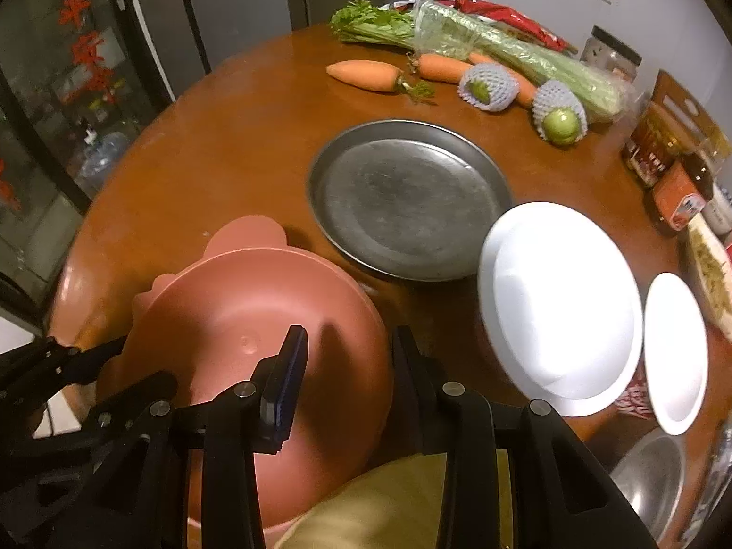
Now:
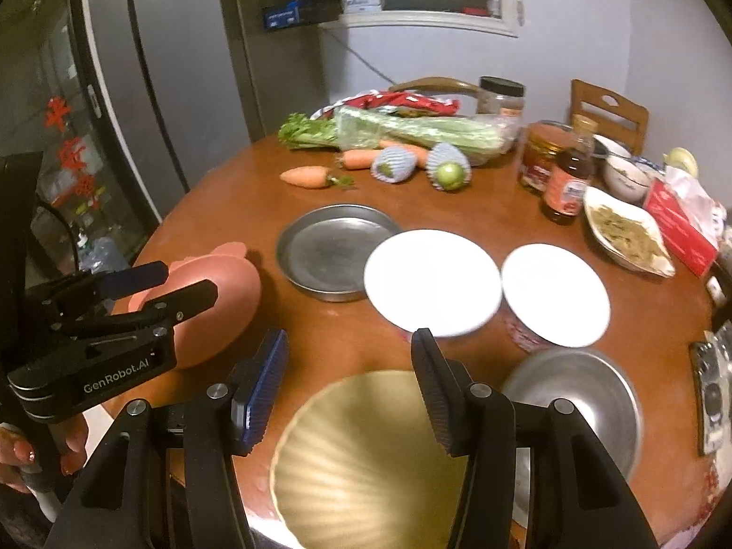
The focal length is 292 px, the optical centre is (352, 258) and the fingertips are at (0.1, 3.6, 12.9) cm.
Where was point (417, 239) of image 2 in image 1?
[551, 221]
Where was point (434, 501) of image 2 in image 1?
out of view
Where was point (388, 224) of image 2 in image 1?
[486, 169]
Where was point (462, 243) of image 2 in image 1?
[606, 246]
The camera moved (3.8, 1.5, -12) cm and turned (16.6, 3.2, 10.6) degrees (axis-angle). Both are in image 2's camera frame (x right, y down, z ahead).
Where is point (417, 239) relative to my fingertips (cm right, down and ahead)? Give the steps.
Same point in image 1: (551, 221)
Lens distortion: too large to triangulate
Depth ≈ 25.8 cm
Right of the camera = (x - centre x) * depth / focal length = (417 - 352) * 25.8 / 292 = 5.7 cm
Down from the camera = (y - centre y) * depth / focal length = (239 - 258) * 25.8 / 292 = -1.7 cm
From the fingertips = (right, down, depth) - fingertips = (5.7, -1.7, 25.8) - (0.1, 3.6, 12.9) = (5.6, -5.3, 12.9) cm
Between the fingers? no
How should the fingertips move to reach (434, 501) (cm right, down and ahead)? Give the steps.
Same point in image 1: out of view, so can't triangulate
Depth ≈ 13.9 cm
Right of the camera ≈ 5.5 cm
Down from the camera ≈ 16.3 cm
From the fingertips = (right, down, depth) - fingertips = (5.5, 16.3, 13.9) - (0.1, 3.6, 12.9) = (5.4, 12.7, 1.0) cm
Between the fingers? no
